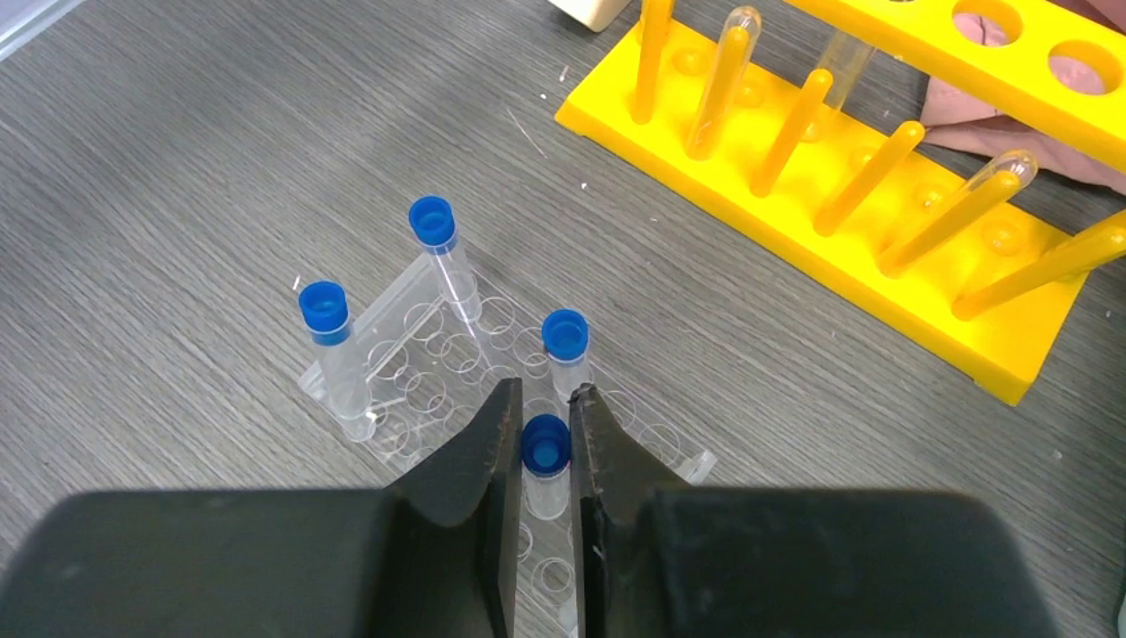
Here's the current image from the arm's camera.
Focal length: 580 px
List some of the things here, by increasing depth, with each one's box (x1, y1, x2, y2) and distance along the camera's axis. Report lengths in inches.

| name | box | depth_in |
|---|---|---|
| glass test tube | [542, 308, 594, 403] | 6.1 |
| glass test tube | [409, 195, 482, 322] | 6.5 |
| glass test tube | [878, 150, 1038, 278] | 6.8 |
| glass test tube | [685, 7, 761, 160] | 7.6 |
| glass test tube | [805, 31, 875, 141] | 8.4 |
| yellow test tube rack | [555, 0, 1126, 404] | 8.4 |
| pink cloth | [920, 0, 1126, 194] | 10.3 |

